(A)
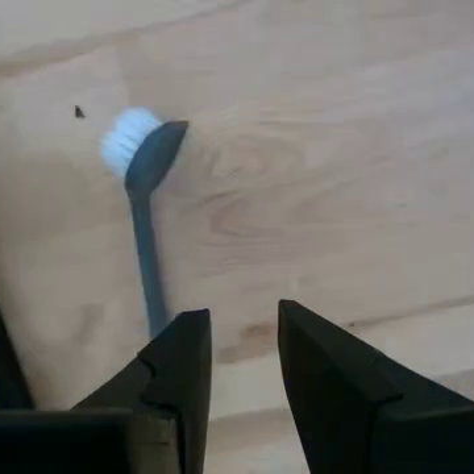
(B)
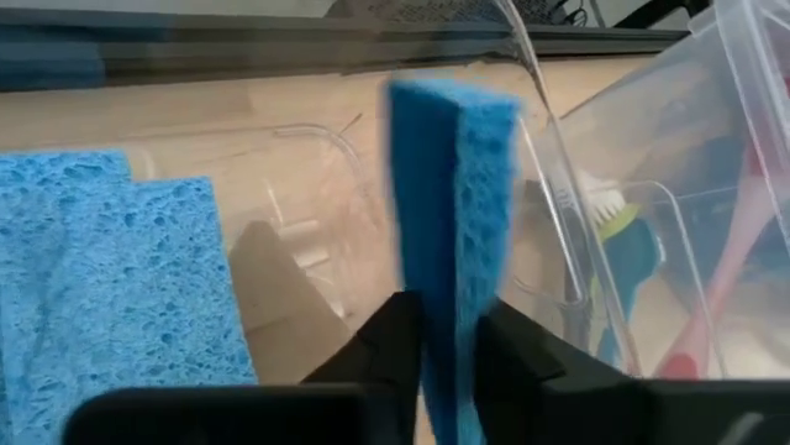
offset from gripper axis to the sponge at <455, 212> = 2 mm to the right, 30 mm up
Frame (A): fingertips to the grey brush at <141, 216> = 154 mm
